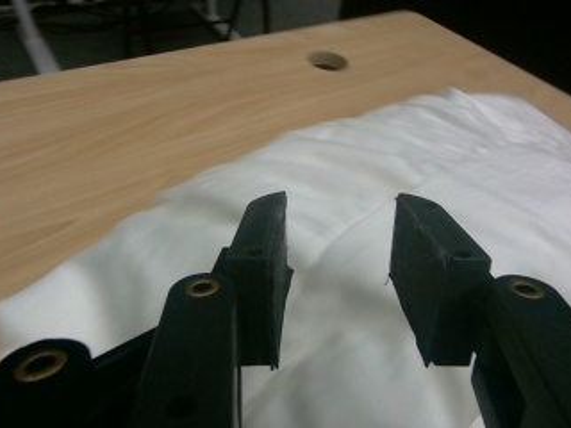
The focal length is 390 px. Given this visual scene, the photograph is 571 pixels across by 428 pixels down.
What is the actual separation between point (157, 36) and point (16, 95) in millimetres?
1543

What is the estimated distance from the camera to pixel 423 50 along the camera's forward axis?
1.696 feet

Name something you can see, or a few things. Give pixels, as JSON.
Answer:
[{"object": "garment", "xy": [463, 168]}]

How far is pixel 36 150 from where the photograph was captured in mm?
311

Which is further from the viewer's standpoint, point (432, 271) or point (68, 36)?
point (68, 36)

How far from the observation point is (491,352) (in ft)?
0.222

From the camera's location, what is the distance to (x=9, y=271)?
9.41 inches

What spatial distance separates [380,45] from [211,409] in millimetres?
543

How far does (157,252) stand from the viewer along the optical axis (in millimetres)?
248

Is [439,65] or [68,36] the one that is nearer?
[439,65]

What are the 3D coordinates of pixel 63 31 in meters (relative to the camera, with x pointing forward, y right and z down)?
(1.716, -0.959, -0.792)

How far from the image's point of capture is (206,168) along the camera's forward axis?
316 mm

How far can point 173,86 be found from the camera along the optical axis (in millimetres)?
392

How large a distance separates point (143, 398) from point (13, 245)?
0.830 ft

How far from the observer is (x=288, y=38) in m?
0.497

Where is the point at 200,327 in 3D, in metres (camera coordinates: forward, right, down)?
(0.063, -0.013, 0.018)

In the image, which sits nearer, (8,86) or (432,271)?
(432,271)

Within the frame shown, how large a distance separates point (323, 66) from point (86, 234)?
1.059 feet
